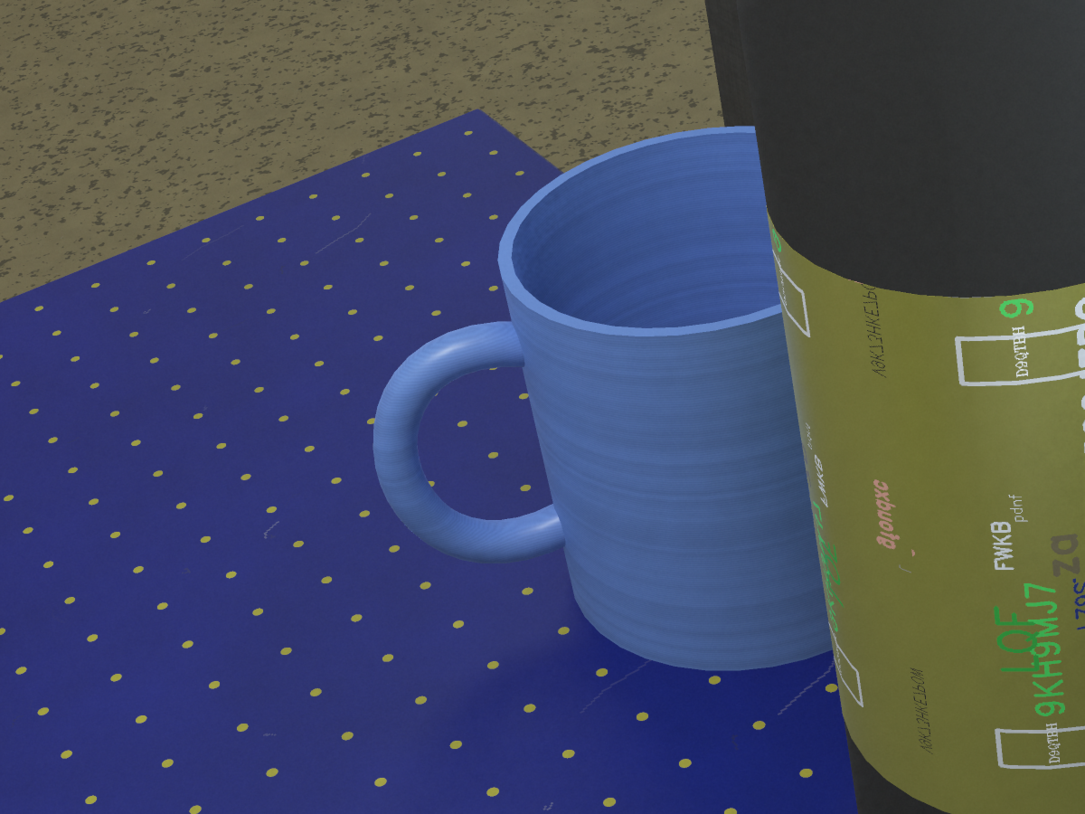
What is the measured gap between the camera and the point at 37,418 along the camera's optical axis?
65.5 cm

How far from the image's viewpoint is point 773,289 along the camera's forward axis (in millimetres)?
551

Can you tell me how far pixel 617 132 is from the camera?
233.1 cm

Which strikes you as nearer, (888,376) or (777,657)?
(888,376)

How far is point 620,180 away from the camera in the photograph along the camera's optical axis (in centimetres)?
53.4

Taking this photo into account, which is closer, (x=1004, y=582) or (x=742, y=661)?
(x=1004, y=582)

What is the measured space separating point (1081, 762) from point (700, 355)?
0.384ft

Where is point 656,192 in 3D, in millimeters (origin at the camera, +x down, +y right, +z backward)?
(-50, 26, -538)

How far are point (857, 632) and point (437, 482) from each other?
0.207 meters

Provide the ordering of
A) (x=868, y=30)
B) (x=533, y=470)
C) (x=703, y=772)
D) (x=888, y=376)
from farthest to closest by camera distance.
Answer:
1. (x=533, y=470)
2. (x=703, y=772)
3. (x=888, y=376)
4. (x=868, y=30)

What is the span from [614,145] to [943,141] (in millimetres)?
1993

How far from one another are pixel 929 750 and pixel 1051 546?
0.177ft

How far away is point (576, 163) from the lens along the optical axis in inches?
90.32

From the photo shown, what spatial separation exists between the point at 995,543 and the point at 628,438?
0.126 m

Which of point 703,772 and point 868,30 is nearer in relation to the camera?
point 868,30

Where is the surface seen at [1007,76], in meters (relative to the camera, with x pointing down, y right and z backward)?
(-0.046, 0.065, -0.322)

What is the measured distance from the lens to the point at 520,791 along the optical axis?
19.45 inches

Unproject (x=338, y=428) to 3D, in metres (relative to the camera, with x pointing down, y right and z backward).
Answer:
(0.006, -0.055, -0.622)

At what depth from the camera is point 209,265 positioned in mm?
710

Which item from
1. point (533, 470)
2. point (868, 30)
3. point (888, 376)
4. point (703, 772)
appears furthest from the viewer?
point (533, 470)

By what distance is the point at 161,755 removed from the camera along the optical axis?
52.5cm

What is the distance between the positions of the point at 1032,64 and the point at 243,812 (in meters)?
0.263

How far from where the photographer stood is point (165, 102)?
2.589m
